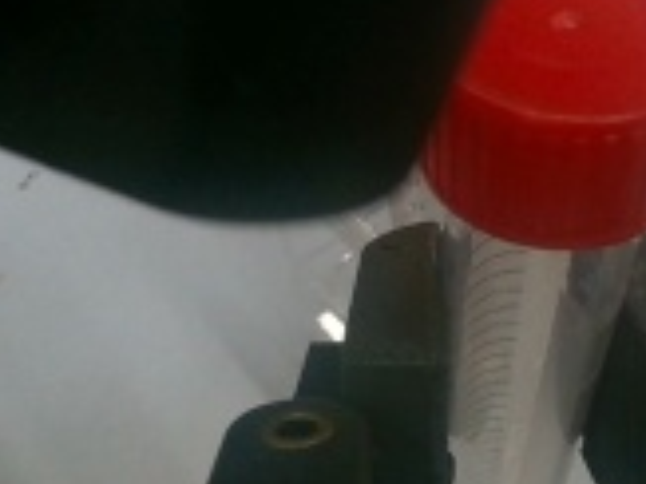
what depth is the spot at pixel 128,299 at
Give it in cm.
26.1 cm or so.
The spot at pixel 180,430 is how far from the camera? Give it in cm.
Maybe 23.1 cm.
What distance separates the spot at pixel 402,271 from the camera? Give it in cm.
8.4 cm or so.
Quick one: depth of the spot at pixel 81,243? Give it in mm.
278 mm.
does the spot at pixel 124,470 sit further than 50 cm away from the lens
no
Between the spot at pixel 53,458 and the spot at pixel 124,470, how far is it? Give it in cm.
They're about 2.0 cm apart.
